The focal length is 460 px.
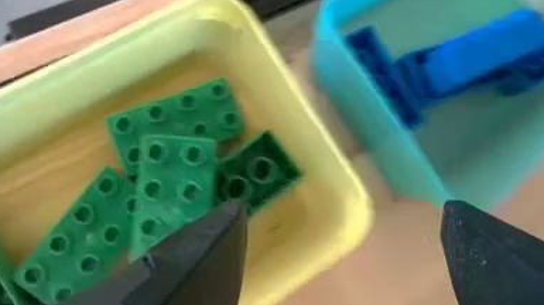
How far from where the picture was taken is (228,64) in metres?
0.247

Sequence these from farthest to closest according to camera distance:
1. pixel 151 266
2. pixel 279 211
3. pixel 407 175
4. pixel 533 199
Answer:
pixel 533 199 → pixel 279 211 → pixel 407 175 → pixel 151 266

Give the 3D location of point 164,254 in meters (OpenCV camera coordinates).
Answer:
(-0.017, 0.017, 0.077)

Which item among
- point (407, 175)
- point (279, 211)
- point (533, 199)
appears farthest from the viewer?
point (533, 199)

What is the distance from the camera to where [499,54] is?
230mm

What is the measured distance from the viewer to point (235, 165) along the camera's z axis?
23.3 centimetres

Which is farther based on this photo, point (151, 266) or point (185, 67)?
point (185, 67)

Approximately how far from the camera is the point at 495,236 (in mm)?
83

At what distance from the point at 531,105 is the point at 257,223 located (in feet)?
0.631

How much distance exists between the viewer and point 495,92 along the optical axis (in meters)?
0.286

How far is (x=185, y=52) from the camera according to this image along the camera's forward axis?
24.3 cm

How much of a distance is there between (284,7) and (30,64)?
0.137 metres

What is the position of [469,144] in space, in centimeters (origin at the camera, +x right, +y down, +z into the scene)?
(12.4, -0.5, 27.7)

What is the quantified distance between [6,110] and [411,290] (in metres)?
0.219

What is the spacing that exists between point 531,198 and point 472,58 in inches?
4.42

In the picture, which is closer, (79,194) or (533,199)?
(79,194)

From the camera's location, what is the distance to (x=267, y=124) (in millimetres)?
248

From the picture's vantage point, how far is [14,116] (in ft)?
0.650

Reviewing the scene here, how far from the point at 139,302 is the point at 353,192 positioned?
0.147 metres

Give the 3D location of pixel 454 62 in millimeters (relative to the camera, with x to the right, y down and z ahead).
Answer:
(94, -46, 228)

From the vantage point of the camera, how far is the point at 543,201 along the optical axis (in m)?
0.281

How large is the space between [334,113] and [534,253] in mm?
197

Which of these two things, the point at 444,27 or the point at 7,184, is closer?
the point at 7,184
